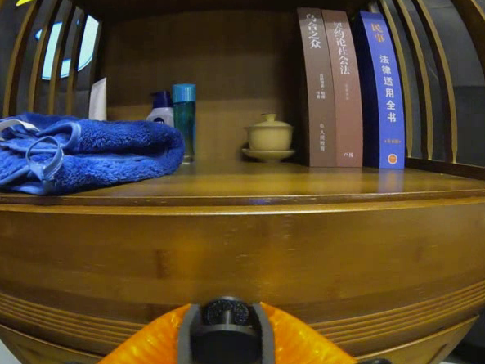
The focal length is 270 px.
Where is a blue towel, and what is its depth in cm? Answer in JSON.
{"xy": [60, 164], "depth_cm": 13.6}
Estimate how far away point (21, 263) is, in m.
0.139
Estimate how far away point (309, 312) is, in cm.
14.1
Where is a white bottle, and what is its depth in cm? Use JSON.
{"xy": [162, 114], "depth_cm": 40.5}
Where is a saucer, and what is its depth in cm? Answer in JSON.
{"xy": [267, 155], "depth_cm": 38.3}
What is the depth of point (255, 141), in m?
0.384
